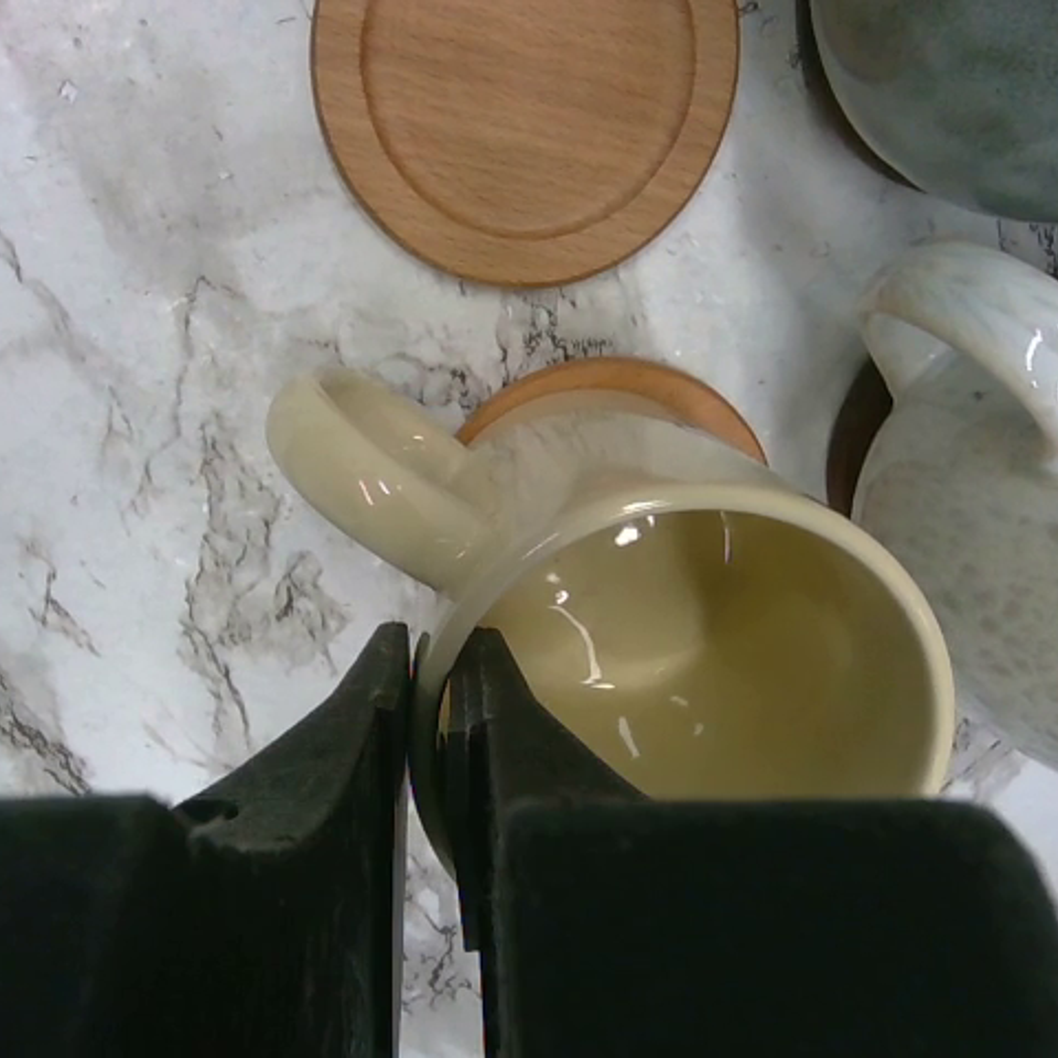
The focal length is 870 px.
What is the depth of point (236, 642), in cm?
23.1
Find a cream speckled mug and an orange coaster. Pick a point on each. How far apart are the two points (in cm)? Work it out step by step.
Cream speckled mug: pixel (706, 622), depth ~ 18.3 cm
Orange coaster: pixel (525, 142), depth ~ 18.5 cm
Difference in the image plane ~ 10.9 cm
Depth difference = 18.5 - 18.3 = 0.2 cm
Total distance = sqrt(difference in the image plane**2 + depth difference**2) = sqrt(10.9**2 + 0.2**2) = 10.9 cm
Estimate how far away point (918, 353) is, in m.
0.182
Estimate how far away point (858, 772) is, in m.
0.151
